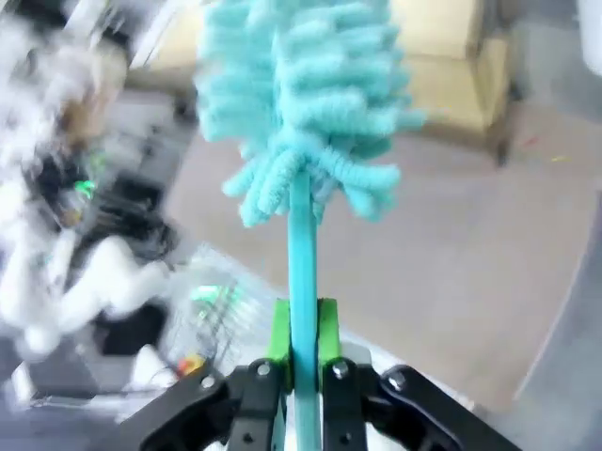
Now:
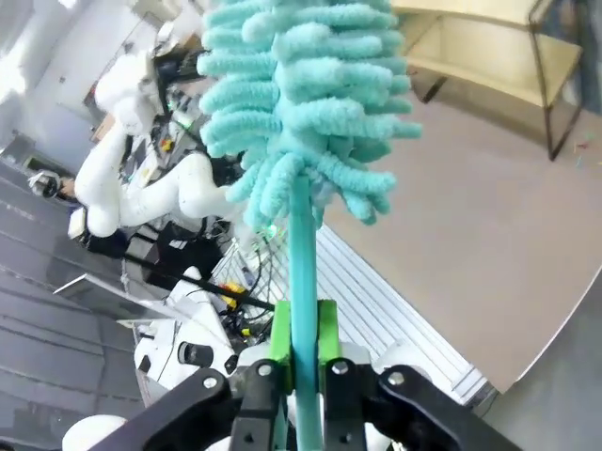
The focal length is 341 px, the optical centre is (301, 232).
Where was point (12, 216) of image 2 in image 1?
out of view
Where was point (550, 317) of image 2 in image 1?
[533, 334]
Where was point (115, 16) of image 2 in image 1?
out of view
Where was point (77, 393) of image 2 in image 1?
out of view
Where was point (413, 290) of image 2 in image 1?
[385, 340]
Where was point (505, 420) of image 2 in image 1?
hidden
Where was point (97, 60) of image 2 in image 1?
out of view
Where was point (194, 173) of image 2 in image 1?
[116, 262]
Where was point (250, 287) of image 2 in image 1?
[211, 355]
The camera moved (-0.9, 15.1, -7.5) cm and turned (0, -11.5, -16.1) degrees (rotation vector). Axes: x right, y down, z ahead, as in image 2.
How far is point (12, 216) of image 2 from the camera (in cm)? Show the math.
Same point in image 1: out of view, so can't triangulate
Depth by eye ≈ 342.8 cm
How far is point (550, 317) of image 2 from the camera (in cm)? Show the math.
Same point in image 1: (533, 334)
Lens distortion: too large to triangulate
Depth by eye ≈ 47.7 cm
